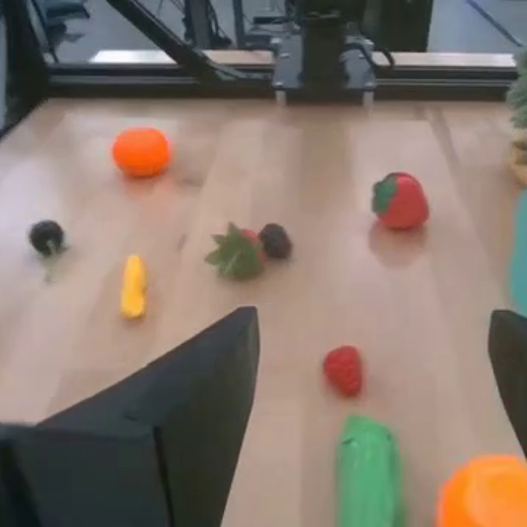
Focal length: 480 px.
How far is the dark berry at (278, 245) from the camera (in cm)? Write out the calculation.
Real size ~ 2.8 cm
Edge pixels: (262, 229), (289, 256)
Apparent size = sqrt((289 - 262)**2 + (256 - 229)**2) = 38 px
Depth = focal length * real size / apparent size = 480 * 2.8 / 38 = 35.4 cm
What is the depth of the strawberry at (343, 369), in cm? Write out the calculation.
Real size ~ 2.7 cm
Edge pixels: (343, 346), (343, 394)
Apparent size = 394 - 346 = 48 px
Depth = focal length * real size / apparent size = 480 * 2.7 / 48 = 27.0 cm
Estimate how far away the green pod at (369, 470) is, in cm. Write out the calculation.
Real size ~ 2.8 cm
Edge pixels: (338, 472), (400, 470)
Apparent size = sqrt((400 - 338)**2 + (472 - 470)**2) = 62 px
Depth = focal length * real size / apparent size = 480 * 2.8 / 62 = 21.7 cm
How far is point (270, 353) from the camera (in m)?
0.29
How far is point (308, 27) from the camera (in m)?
0.56
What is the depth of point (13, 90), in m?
0.56
